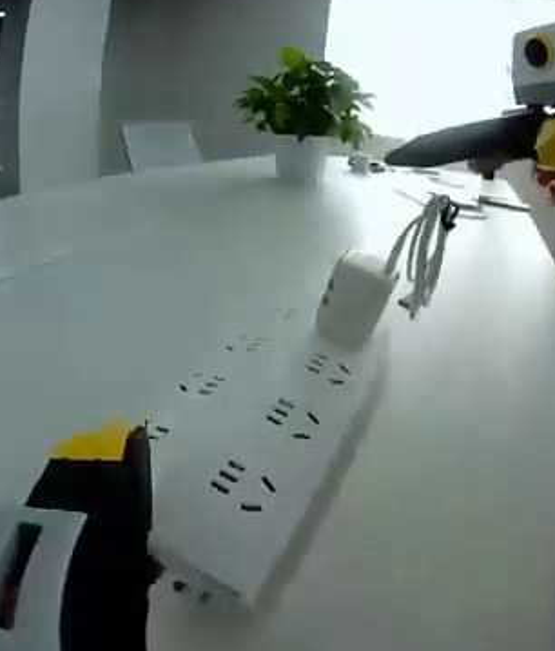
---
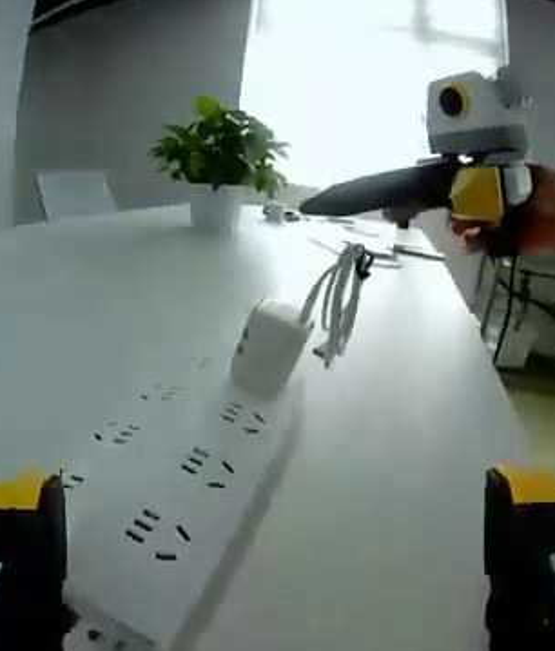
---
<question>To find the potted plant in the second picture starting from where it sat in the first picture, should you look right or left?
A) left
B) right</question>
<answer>A</answer>
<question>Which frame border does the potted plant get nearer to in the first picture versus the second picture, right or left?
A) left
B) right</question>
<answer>B</answer>
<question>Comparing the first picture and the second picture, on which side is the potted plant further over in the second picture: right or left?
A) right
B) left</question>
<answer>B</answer>
